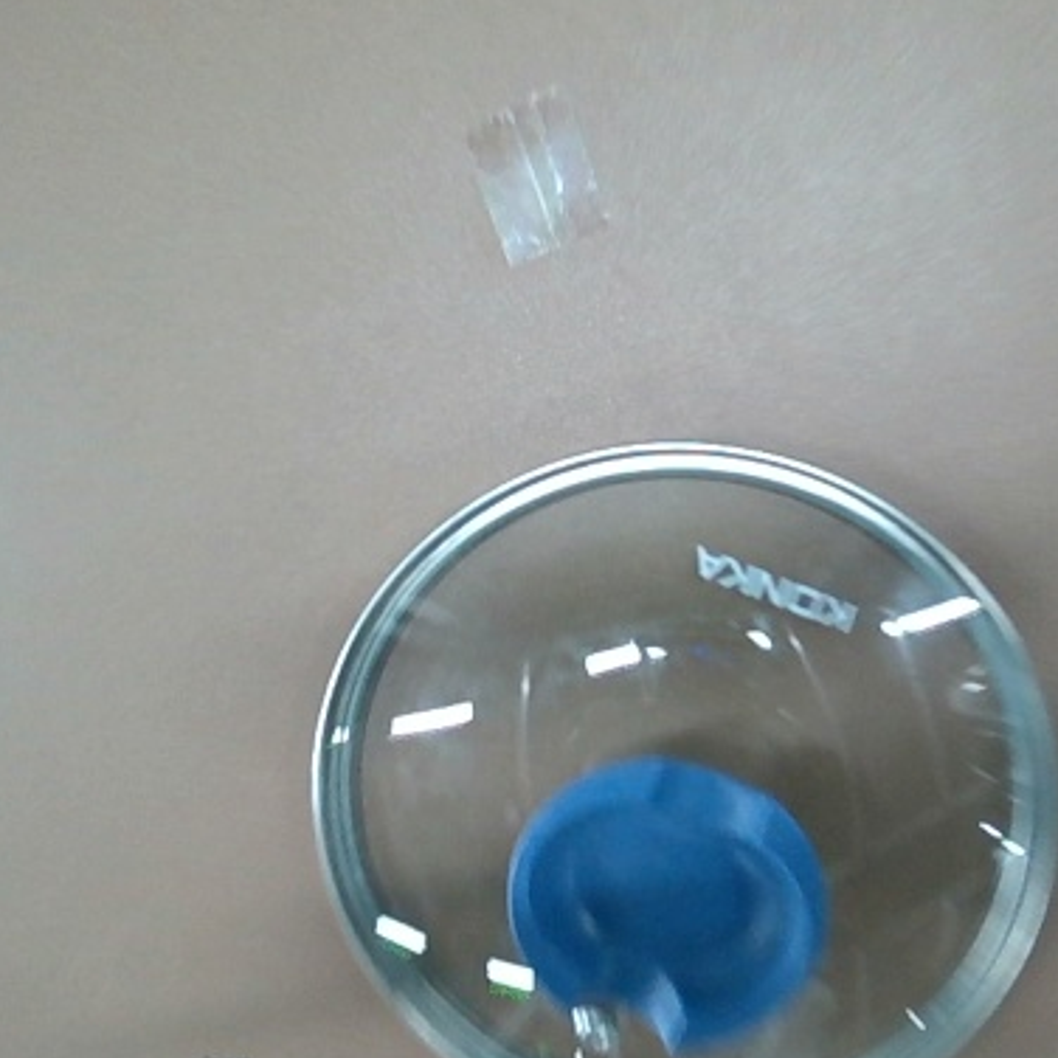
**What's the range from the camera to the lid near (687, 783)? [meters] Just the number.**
0.244

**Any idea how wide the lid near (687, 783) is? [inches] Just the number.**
6.8

